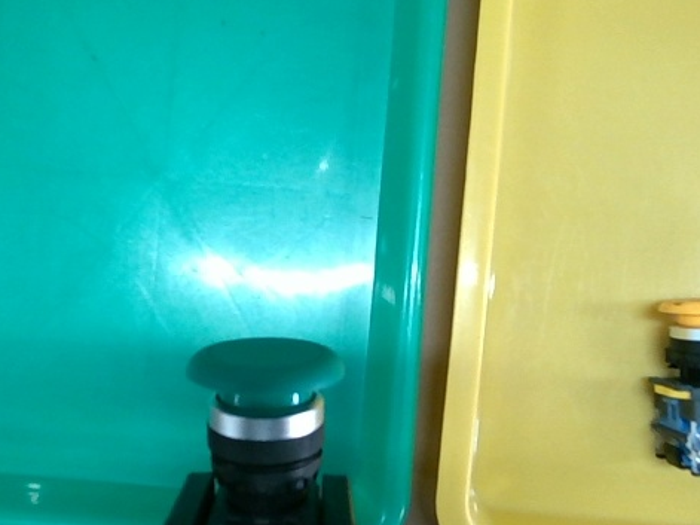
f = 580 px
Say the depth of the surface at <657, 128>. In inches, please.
I'd say 11.8 in.
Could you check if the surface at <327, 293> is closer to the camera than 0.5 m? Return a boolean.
True
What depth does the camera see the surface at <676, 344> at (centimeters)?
About 27.7 cm from the camera.
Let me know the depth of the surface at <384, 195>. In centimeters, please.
It's 28.3 cm away.
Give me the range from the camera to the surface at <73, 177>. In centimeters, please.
Approximately 27.3 cm.
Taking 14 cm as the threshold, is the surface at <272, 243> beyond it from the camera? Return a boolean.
True
